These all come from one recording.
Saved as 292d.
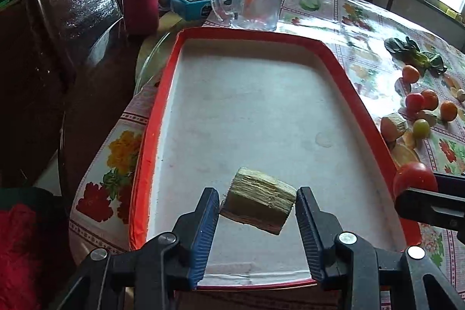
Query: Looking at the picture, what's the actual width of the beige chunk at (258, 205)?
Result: 0.032 m.
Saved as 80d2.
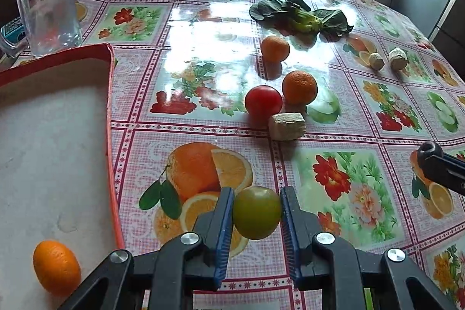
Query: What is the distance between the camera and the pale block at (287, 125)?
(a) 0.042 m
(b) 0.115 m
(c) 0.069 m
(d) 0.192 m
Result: d
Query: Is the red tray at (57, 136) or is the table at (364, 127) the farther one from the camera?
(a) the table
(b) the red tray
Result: a
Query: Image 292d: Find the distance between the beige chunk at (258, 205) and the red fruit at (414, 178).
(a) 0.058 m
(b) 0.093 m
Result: b
